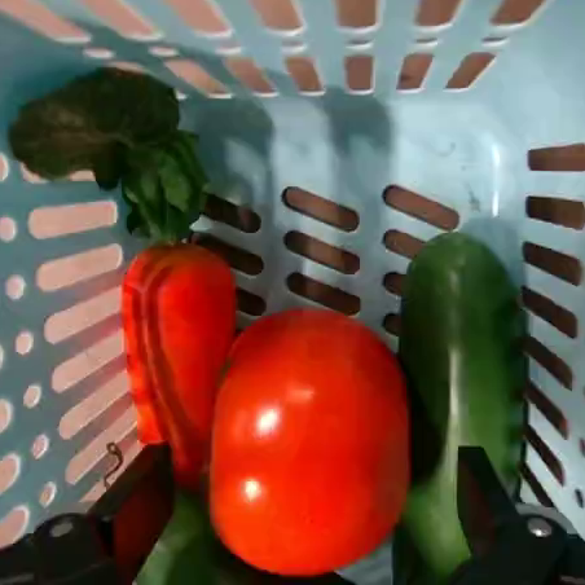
Query: To put the tomato near (308,469) where the basket near (555,111) is, should it go right or left in the photo?
Result: right
Query: Which way across the photo must the basket near (555,111) be dragged so that it reaches the green cucumber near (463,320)? Answer right or left.
Result: left
Query: Which way in the image, up or down, should the robot move the basket near (555,111) to put it at the tomato near (308,469)?
Result: down
Query: To land on the basket near (555,111), should the green cucumber move up or down on screen?
Result: up
